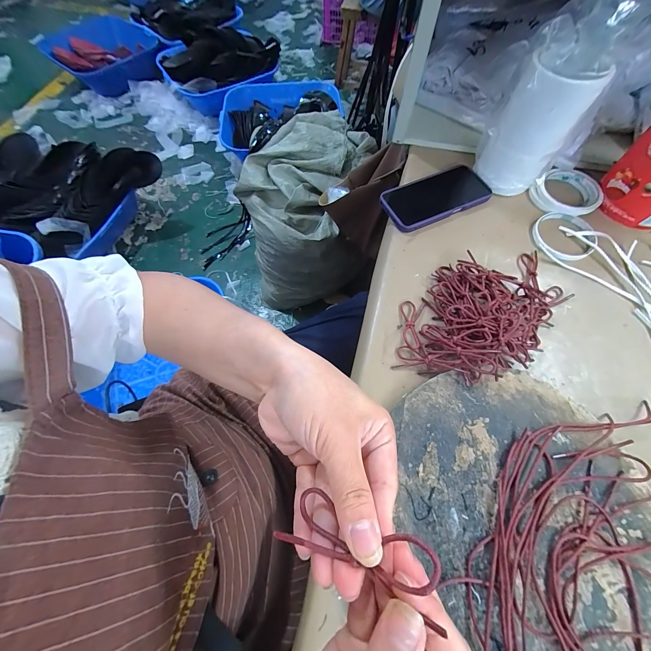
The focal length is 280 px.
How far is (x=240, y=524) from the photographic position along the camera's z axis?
300mm

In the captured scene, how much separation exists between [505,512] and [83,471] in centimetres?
34.5

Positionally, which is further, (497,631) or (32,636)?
(497,631)

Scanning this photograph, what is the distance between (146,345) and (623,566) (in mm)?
462

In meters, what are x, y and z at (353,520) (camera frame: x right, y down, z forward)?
(0.014, 0.094, 0.134)

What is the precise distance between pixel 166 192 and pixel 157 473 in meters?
1.375

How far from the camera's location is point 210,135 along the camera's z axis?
1.373 meters

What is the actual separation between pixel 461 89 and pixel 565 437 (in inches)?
21.19

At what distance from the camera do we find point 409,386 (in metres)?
0.326

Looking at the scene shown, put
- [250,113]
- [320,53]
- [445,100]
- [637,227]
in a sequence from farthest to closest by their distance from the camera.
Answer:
[320,53] → [250,113] → [445,100] → [637,227]

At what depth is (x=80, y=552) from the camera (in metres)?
0.162

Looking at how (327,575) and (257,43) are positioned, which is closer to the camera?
(327,575)

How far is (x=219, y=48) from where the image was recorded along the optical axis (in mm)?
1212

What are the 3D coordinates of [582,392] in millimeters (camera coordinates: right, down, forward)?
(291, 76, 316)

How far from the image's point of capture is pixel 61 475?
172 millimetres

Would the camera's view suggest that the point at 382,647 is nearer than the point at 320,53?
Yes

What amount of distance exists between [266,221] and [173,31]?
1.069 meters

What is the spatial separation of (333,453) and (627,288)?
0.457 metres

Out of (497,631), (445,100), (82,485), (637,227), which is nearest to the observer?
(82,485)

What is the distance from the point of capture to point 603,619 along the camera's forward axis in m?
0.231

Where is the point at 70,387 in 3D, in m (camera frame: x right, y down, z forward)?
(-0.166, 0.040, 0.181)

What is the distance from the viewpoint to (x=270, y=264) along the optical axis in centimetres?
93.9

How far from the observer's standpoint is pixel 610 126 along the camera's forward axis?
0.437 metres
